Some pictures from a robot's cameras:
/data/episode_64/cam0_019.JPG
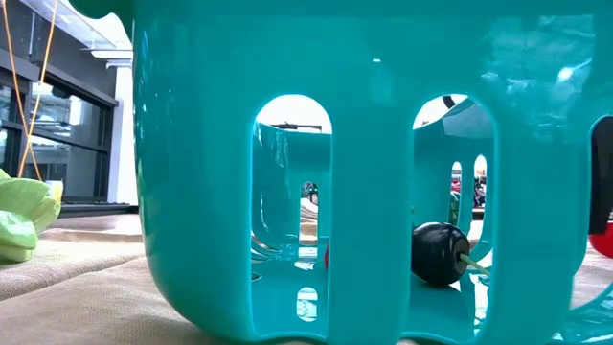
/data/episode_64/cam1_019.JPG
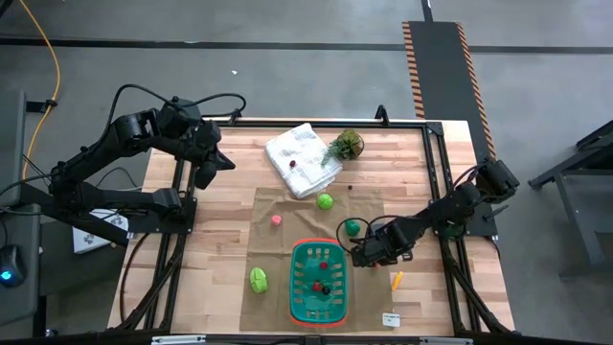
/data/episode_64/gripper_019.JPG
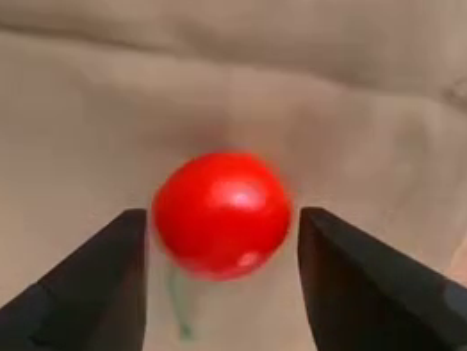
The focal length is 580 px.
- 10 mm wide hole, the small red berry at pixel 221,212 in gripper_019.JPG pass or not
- No
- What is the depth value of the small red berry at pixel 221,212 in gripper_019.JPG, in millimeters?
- 101 mm
